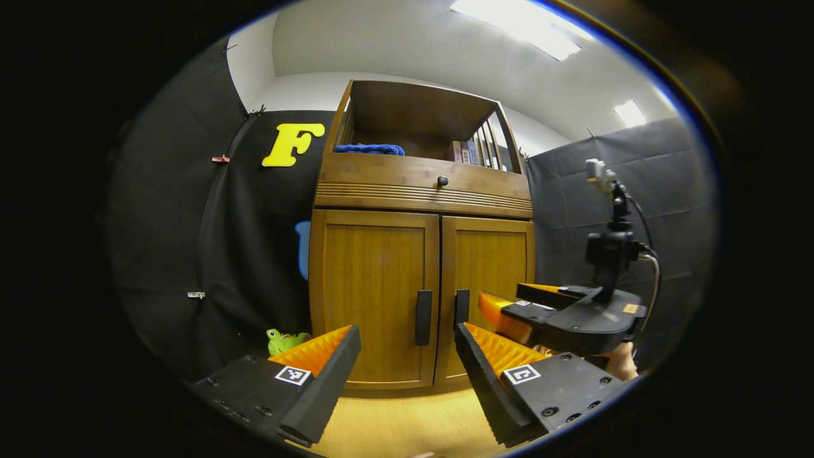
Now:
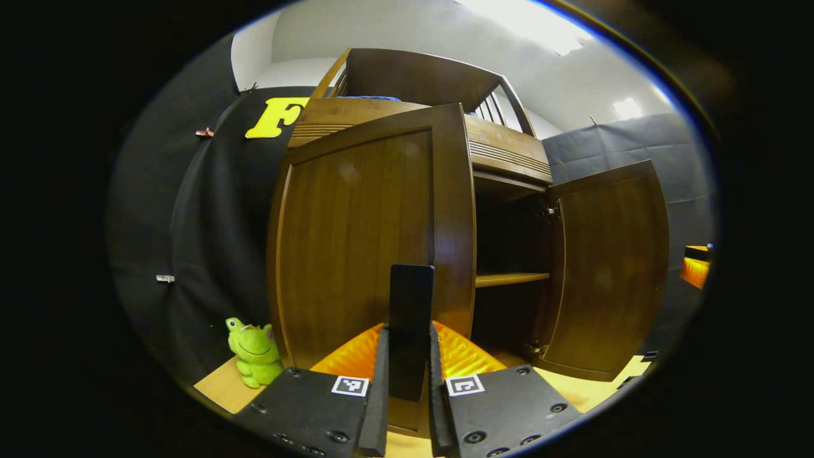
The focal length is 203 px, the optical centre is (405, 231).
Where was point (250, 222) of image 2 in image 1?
[276, 245]
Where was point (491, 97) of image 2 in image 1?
[486, 122]
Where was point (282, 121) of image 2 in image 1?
[295, 149]
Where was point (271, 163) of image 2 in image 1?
[291, 193]
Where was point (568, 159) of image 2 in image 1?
[565, 173]
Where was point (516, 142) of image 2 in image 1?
[500, 183]
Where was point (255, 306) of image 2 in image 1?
[283, 316]
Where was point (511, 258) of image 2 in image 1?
hidden
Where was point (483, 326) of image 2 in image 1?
hidden
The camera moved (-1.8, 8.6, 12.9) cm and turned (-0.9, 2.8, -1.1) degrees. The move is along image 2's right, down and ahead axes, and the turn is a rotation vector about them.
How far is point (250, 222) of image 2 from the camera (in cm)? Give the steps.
Match in image 1: (276, 245)
Lens distortion: too large to triangulate
Depth by eye ≈ 62.7 cm
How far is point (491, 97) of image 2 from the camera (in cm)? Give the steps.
Match in image 1: (486, 122)
Lens distortion: too large to triangulate
Depth by eye ≈ 63.7 cm
